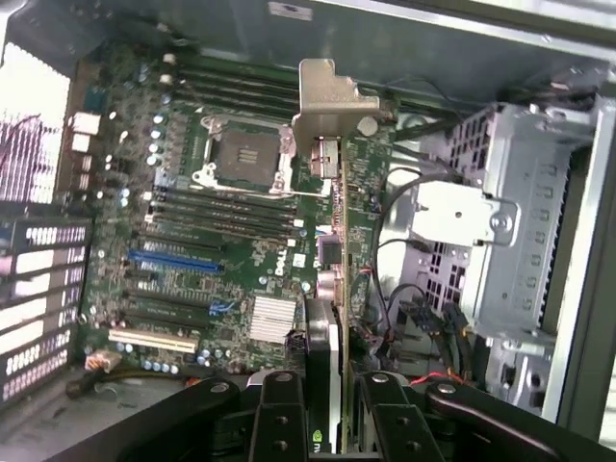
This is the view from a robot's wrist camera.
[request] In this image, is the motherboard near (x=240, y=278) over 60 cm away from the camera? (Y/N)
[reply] N.
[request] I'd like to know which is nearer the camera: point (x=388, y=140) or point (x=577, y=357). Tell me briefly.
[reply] It looks like point (x=577, y=357) is nearer.
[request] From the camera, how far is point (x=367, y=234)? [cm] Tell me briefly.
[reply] 39.0 cm from the camera.
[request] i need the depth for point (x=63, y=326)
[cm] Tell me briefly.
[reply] Its depth is about 35.7 cm.
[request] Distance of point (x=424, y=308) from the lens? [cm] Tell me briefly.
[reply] Maybe 30.9 cm.
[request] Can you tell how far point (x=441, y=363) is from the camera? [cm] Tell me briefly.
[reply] The depth is 32.1 cm.
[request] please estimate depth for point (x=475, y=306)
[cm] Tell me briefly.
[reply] Looks like 31.4 cm.
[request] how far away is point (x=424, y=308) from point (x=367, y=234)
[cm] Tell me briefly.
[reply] My estimate is 10.7 cm.
